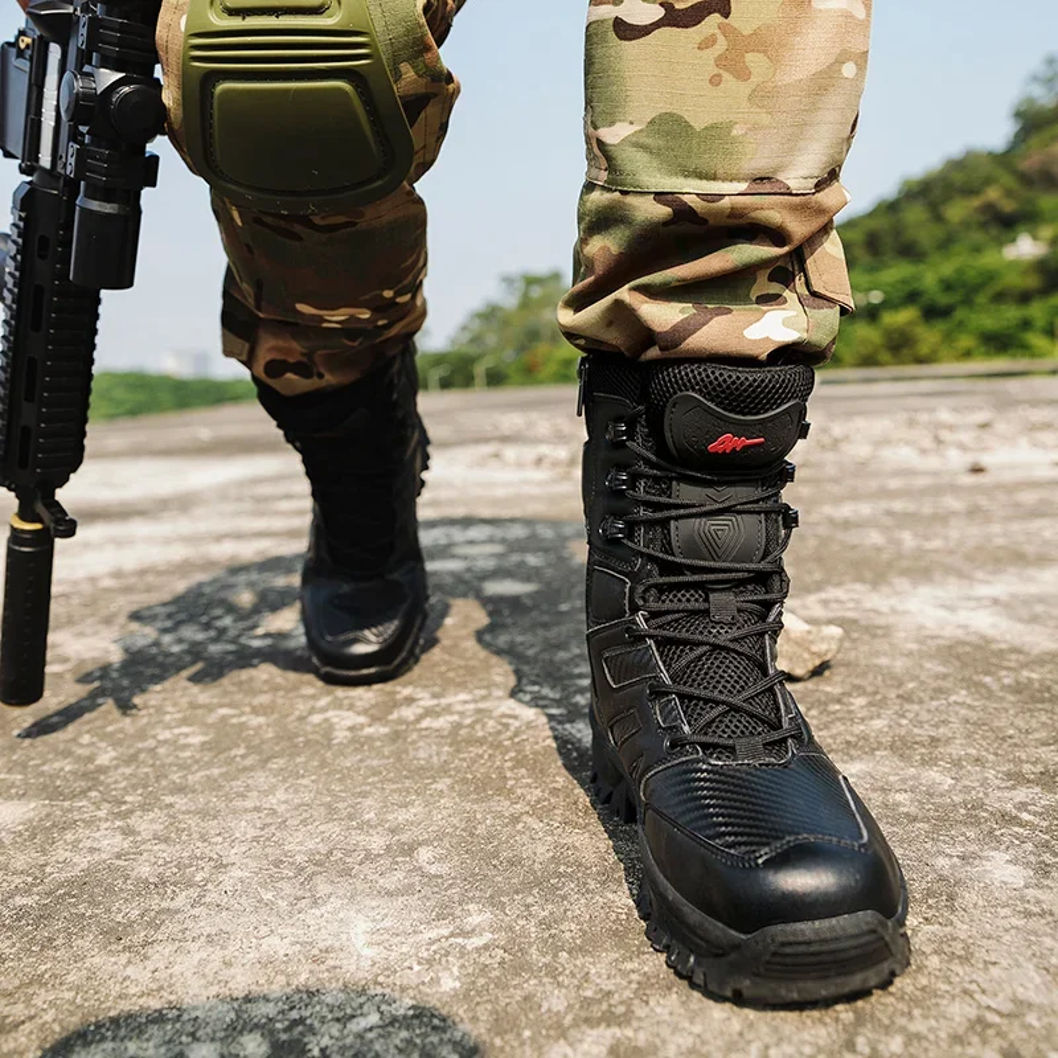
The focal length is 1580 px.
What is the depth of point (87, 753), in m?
0.87
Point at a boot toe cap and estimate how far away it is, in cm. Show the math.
Location: (769, 843)
Endpoints: (644, 819), (898, 872)
Size in pixels = sqrt((898 - 644)^2 + (872 - 819)^2) = 259 px
Actual size: about 10.6 cm
Depth = focal length * actual size / size in pixels = 1580 * 10.6 / 259 = 64.7 cm
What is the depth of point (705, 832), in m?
0.66
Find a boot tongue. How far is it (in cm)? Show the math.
Location: (735, 468)
Endpoints: (724, 365), (724, 758)
Size in pixels = 758 - 365 = 393 px
Actual size: about 18.3 cm
Depth = focal length * actual size / size in pixels = 1580 * 18.3 / 393 = 73.6 cm
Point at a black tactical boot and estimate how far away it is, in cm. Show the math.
Location: (720, 692)
Endpoints: (651, 369), (783, 999)
Size in pixels = sqrt((783 - 651)^2 + (999 - 369)^2) = 644 px
Actual size: about 29.5 cm
Depth = focal length * actual size / size in pixels = 1580 * 29.5 / 644 = 72.4 cm
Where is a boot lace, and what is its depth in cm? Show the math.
Location: (708, 599)
Endpoints: (644, 406), (750, 755)
Size in pixels = sqrt((750 - 644)^2 + (755 - 406)^2) = 365 px
Actual size: about 17.1 cm
Depth = focal length * actual size / size in pixels = 1580 * 17.1 / 365 = 74.0 cm
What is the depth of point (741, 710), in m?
0.71
